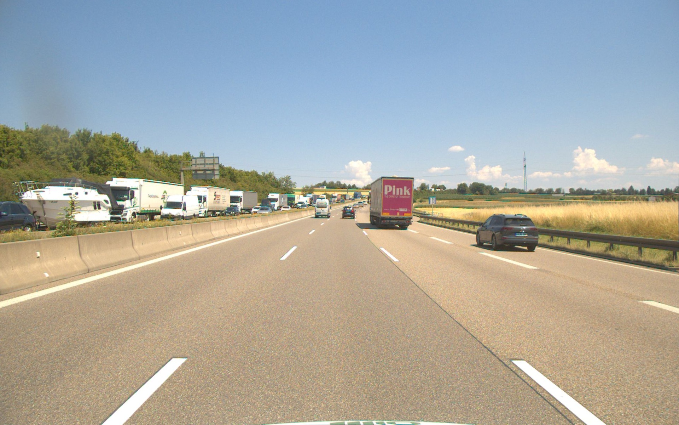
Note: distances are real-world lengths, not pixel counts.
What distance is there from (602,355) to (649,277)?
9.32 m

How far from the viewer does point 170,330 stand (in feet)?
23.8

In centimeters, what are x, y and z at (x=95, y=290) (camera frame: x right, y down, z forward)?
(-460, 142, 1054)

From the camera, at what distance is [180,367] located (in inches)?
217

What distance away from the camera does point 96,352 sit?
20.1 ft

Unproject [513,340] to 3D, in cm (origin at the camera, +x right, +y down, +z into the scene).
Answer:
(204, 152, 692)

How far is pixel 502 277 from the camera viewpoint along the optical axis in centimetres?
1351

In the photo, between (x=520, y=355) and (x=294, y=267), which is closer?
(x=520, y=355)

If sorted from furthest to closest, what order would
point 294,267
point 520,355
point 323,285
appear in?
point 294,267
point 323,285
point 520,355

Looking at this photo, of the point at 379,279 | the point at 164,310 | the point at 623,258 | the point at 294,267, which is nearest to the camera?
the point at 164,310

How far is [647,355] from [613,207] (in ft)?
76.3

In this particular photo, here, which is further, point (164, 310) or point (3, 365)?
point (164, 310)

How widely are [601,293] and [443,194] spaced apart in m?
59.1

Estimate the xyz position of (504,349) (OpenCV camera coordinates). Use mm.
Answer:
(1808, 1513, 6472)

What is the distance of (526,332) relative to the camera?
7437mm

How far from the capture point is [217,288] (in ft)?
35.9

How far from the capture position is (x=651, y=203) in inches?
1032

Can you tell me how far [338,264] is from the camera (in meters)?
16.4

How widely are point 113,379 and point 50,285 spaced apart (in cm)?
702

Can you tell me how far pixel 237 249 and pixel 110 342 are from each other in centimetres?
1502

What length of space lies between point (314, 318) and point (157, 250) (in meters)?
11.9

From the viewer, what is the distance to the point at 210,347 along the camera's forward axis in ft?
20.9

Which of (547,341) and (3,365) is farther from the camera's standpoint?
(547,341)
